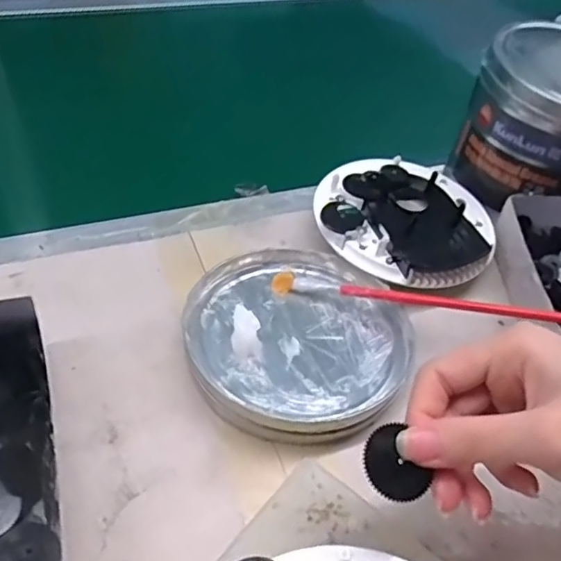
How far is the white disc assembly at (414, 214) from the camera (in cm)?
38.4
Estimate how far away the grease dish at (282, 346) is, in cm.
32.5
